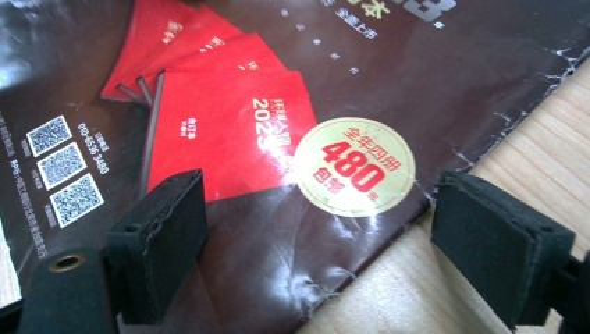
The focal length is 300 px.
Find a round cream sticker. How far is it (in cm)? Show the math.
Location: (352, 162)
Endpoints: (294, 167), (413, 167)
Size in the image = 413 - 294 = 119 px
Real size ≈ 4.2 cm
Distance from the camera = focal length × real size / size in the image = 300 × 4.2 / 119 = 10.6 cm
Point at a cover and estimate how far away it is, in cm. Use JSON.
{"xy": [426, 73], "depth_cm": 12.8}
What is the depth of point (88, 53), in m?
0.14
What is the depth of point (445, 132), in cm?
11.2
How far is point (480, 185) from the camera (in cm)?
7.3
